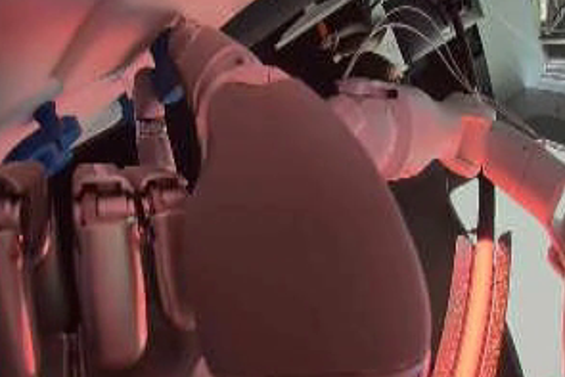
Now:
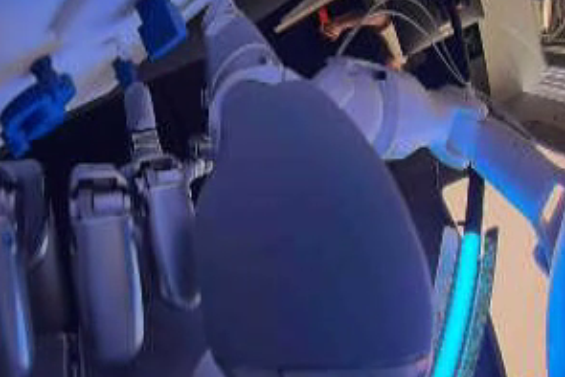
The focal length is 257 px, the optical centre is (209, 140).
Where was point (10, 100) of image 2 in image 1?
[11, 148]
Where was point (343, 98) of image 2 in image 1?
[358, 125]
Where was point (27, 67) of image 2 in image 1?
[29, 115]
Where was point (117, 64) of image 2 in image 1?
[123, 99]
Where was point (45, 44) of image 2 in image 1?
[47, 92]
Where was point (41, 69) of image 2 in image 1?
[44, 116]
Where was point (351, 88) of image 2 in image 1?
[364, 113]
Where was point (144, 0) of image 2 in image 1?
[153, 39]
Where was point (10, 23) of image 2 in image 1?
[8, 76]
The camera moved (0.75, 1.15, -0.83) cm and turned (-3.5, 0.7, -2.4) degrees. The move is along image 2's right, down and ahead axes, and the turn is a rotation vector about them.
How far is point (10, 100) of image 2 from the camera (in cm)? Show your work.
Same point in image 1: (11, 148)
Lens distortion: too large to triangulate
Depth by eye ≈ 13.8 cm
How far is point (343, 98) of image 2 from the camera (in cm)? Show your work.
Same point in image 1: (358, 125)
Lens distortion: too large to triangulate
Depth by eye ≈ 25.2 cm
